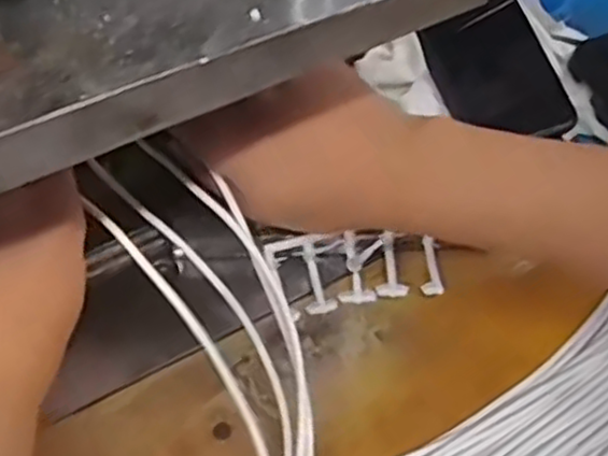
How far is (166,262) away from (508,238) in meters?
0.18

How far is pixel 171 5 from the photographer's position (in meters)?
0.27

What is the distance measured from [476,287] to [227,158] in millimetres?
142

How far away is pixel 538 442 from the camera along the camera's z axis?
34.4 centimetres

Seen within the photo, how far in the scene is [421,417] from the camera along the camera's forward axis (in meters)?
0.36

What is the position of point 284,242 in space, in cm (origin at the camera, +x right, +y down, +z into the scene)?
(-1.0, 0.8, 39.5)

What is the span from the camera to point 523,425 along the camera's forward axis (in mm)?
349

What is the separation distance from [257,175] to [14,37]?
0.482 ft

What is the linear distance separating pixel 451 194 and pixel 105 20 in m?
0.17

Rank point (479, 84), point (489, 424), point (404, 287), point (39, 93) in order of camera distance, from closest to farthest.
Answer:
1. point (39, 93)
2. point (489, 424)
3. point (404, 287)
4. point (479, 84)

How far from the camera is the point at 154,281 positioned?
1.128 feet

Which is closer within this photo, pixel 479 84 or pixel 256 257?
pixel 256 257

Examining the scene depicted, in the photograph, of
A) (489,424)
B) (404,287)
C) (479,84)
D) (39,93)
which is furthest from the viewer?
(479,84)

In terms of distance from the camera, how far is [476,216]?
1.134 ft

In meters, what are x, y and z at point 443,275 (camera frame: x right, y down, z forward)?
(0.073, 0.025, 0.397)

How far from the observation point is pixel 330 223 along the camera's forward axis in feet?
1.23

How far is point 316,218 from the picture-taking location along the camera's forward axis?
0.38 m

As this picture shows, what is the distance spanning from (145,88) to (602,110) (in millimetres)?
327

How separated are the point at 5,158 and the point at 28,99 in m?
0.02

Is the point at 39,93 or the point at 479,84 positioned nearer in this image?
the point at 39,93

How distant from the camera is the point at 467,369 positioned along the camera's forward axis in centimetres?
37.1

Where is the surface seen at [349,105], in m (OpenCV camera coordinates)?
(0.022, -0.058, 0.362)

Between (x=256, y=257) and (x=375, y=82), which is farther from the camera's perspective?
(x=375, y=82)
